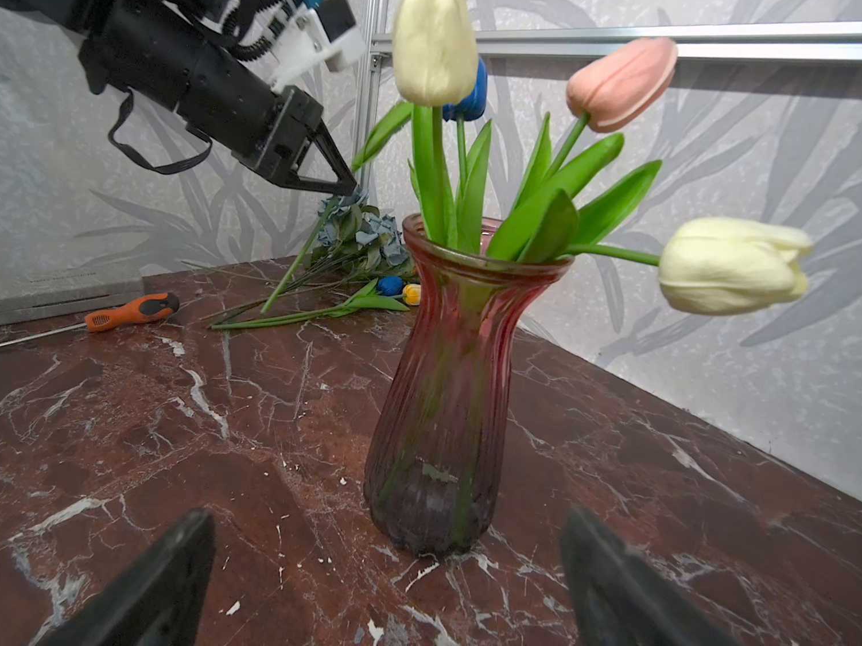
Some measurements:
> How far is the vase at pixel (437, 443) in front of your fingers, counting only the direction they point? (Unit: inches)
4.7 in.
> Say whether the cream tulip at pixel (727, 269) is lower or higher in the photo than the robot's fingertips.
In the photo, the cream tulip at pixel (727, 269) appears higher than the robot's fingertips.
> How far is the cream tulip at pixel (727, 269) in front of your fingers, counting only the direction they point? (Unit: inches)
2.6 in.
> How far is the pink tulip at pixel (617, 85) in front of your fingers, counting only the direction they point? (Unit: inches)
5.6 in.
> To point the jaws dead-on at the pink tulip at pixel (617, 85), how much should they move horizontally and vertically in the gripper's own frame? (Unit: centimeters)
It's 11.2 cm right and 9.2 cm up.
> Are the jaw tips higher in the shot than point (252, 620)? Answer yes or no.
Yes.
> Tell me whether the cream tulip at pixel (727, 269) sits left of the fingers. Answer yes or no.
No
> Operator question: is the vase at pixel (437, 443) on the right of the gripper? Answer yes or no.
Yes
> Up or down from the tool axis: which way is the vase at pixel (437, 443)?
Move down.
